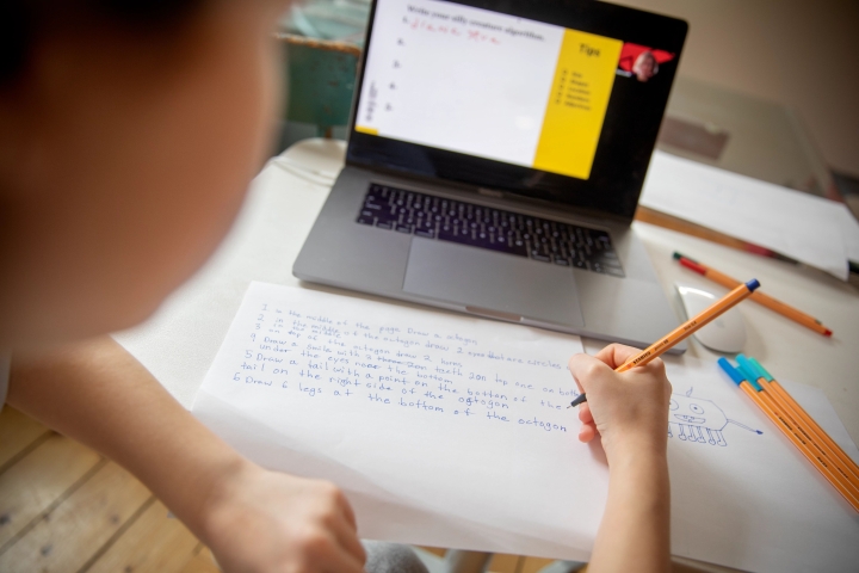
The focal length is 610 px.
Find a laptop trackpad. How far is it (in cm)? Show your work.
Pixel: (492, 282)
Edge pixels: (408, 263), (578, 301)
Size in pixels = sqrt((578 - 408)**2 + (301 - 263)**2) = 174 px
True size ~ 15.0 cm
Depth = focal length * true size / size in pixels = 610 * 15.0 / 174 = 52.6 cm
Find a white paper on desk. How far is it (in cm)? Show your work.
Pixel: (428, 423)
Edge pixels: (221, 347), (604, 491)
Size in pixels = sqrt((604 - 221)**2 + (491 - 347)**2) = 409 px
True size ~ 27.1 cm
Depth = focal length * true size / size in pixels = 610 * 27.1 / 409 = 40.4 cm
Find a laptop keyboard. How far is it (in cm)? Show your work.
Pixel: (489, 229)
Edge pixels: (365, 203), (616, 256)
Size in pixels = sqrt((616 - 365)**2 + (256 - 203)**2) = 257 px
True size ~ 24.9 cm
Depth = focal length * true size / size in pixels = 610 * 24.9 / 257 = 59.1 cm
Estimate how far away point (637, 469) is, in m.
0.383
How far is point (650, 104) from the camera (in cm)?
62.0
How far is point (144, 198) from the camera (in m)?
0.242
